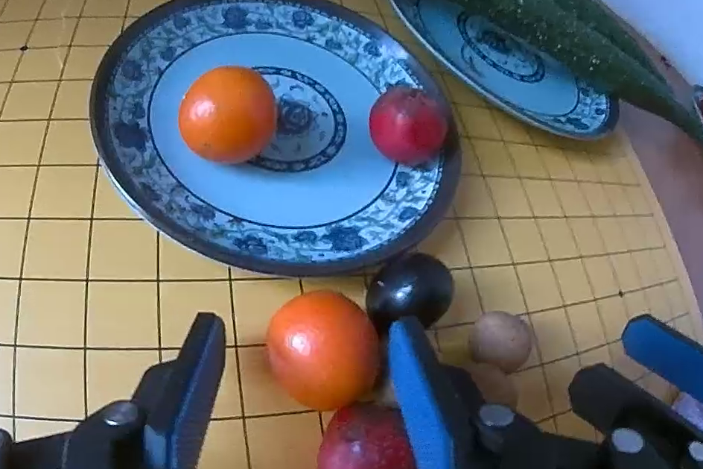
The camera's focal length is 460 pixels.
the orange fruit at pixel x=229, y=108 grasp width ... 3.2 centimeters
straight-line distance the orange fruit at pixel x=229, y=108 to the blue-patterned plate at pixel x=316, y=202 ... 4.6 centimeters
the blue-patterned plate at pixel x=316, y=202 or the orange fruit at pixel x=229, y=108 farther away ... the blue-patterned plate
